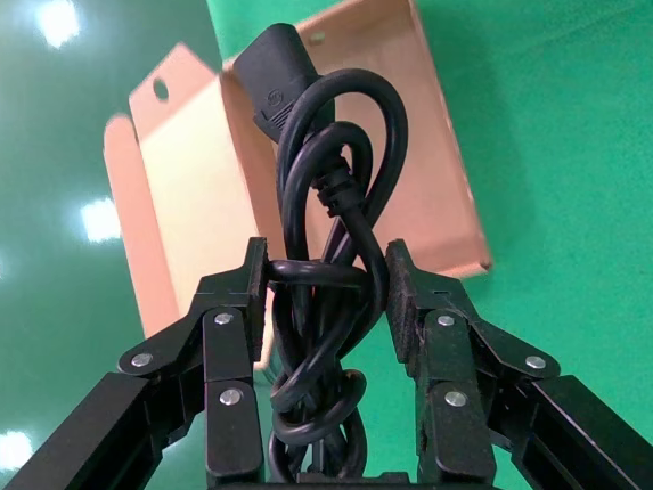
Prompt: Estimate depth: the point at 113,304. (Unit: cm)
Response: 57

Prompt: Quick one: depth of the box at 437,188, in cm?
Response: 42

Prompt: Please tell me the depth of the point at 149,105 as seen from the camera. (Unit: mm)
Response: 520

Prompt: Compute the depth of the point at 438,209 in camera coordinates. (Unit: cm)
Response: 42

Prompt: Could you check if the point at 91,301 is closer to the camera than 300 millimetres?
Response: no

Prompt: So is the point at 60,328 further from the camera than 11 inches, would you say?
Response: yes

